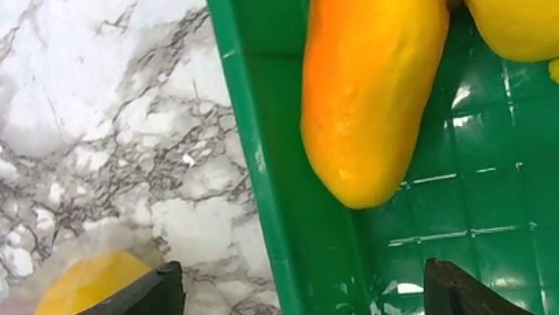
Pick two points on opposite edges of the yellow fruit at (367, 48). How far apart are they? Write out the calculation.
Real span ≈ 5.0 cm
Opposite edges: (308, 36), (437, 62)
Span in the image = √((437 − 308)² + (62 − 36)²) = 132 px
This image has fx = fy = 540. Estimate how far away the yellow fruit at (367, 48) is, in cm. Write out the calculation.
Distance from the camera = focal length × real span / span in the image = 540 × 5.0 / 132 = 20.5 cm
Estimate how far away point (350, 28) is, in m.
0.192
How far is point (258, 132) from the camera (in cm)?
21.1
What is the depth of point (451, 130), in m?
0.240
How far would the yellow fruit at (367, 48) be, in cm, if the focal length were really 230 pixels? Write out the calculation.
Distance from the camera = focal length × real span / span in the image = 230 × 5.0 / 132 = 8.7 cm
